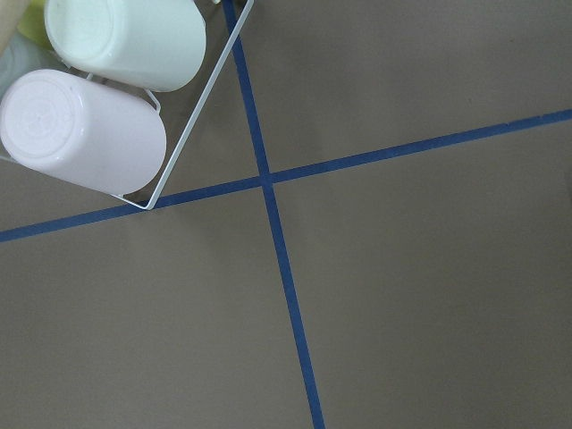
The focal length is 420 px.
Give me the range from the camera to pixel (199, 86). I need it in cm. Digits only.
39.2
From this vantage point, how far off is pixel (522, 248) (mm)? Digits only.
388
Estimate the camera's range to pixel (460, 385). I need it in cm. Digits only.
38.3
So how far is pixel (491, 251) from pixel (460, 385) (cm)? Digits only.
12.7
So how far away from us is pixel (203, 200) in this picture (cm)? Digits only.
38.9
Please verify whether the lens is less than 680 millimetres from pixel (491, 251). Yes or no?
yes
